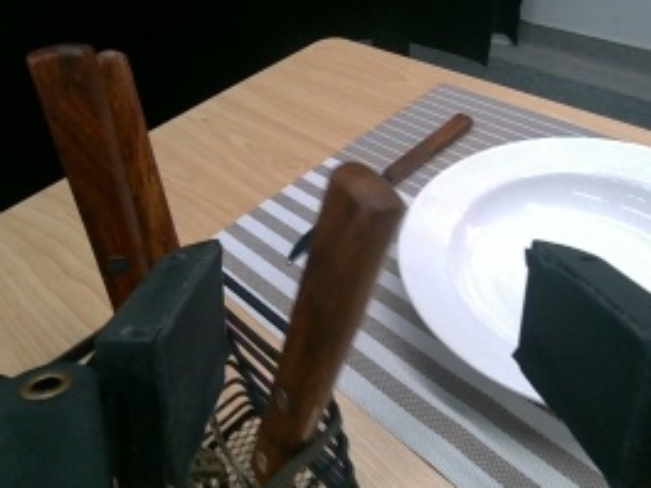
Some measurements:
For a 26 mm opening, is the wooden handle narrow enough? Write 1 for yes and 0 for no.
1
